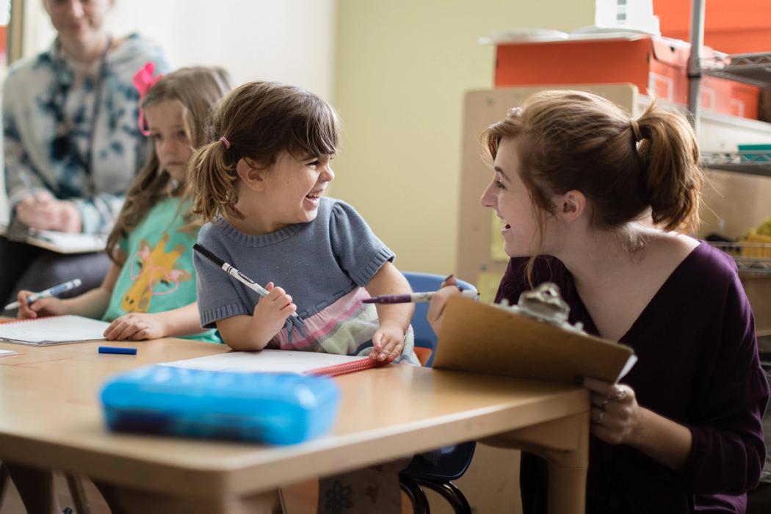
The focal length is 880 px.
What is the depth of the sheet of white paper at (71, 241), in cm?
235.2
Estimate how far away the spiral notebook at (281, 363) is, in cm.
111.0
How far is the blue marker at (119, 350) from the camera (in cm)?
122.7
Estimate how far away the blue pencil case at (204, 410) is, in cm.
64.6
